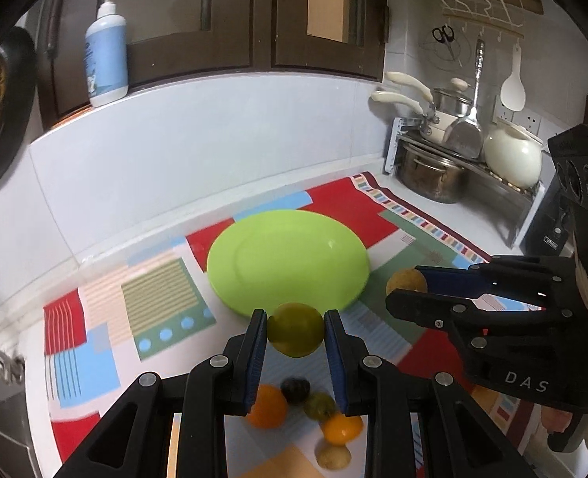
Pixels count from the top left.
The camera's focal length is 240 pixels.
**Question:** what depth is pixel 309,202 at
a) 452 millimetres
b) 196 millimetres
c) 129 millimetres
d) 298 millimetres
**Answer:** a) 452 millimetres

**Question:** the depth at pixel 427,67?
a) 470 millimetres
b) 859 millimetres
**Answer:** a) 470 millimetres

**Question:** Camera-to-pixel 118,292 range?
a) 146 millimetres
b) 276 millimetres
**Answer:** b) 276 millimetres

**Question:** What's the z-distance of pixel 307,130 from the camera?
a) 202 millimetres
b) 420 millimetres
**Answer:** b) 420 millimetres

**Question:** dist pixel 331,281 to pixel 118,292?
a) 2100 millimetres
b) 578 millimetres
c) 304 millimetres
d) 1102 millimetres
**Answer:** c) 304 millimetres

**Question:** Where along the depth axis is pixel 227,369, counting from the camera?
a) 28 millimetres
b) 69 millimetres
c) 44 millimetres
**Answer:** b) 69 millimetres

